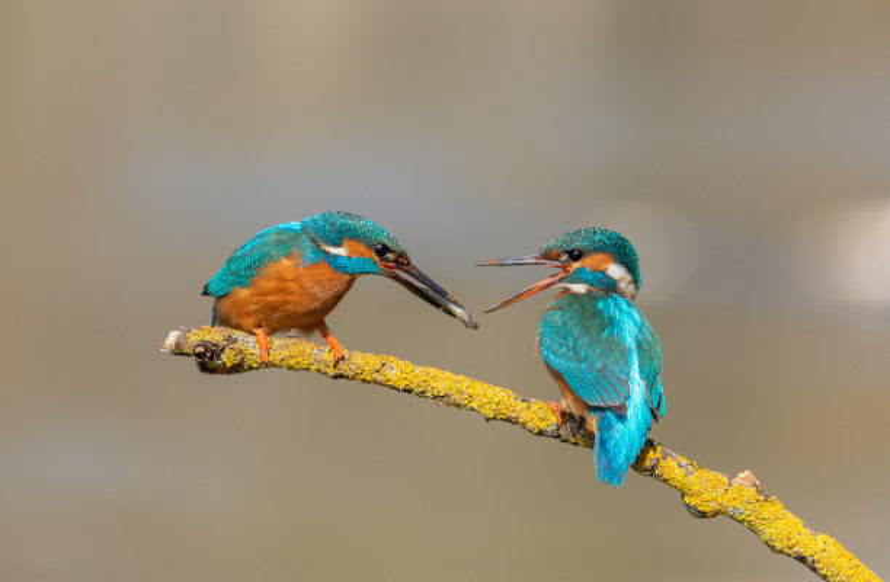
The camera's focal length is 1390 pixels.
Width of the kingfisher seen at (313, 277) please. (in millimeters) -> That'd be about 61 millimeters.
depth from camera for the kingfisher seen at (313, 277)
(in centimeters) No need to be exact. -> The depth is 58 centimeters.
